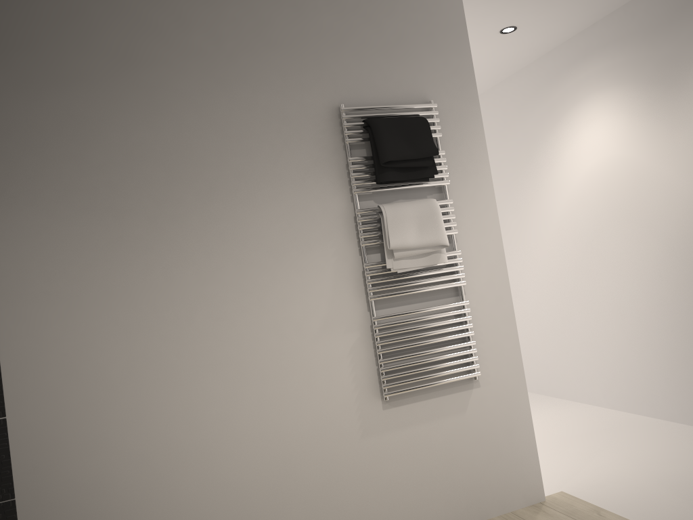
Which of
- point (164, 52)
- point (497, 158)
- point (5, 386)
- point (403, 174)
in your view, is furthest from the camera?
point (497, 158)

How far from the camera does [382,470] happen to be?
8.28 feet

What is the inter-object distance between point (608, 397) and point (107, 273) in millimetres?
3417

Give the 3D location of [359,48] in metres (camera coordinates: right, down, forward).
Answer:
(0.06, -0.87, 2.71)

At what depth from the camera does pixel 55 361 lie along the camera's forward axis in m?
2.16

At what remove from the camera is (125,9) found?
7.82 ft

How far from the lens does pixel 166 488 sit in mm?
2241

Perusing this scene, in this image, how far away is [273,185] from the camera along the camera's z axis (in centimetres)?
250

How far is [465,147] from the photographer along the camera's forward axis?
2834mm

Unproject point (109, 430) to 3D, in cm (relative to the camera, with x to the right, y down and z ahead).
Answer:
(-87, 70, 220)

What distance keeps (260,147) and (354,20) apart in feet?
2.48

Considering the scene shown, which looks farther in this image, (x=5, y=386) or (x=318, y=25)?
(x=318, y=25)

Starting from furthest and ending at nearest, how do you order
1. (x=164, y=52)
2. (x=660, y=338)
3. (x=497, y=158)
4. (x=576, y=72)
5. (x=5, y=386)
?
(x=497, y=158) > (x=576, y=72) > (x=660, y=338) > (x=164, y=52) > (x=5, y=386)

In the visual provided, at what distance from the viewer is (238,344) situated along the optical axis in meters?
2.39

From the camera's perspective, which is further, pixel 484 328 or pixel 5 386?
pixel 484 328

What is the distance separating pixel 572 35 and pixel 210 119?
9.00 ft

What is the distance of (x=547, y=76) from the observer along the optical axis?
4.31 m

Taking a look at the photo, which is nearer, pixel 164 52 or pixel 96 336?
pixel 96 336

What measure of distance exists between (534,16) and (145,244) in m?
2.66

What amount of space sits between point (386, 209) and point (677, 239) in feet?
6.39

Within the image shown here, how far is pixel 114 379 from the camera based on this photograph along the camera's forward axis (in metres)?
2.22

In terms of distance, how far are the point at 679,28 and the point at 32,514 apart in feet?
12.5

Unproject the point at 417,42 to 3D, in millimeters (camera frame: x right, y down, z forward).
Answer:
(335, -924, 2812)
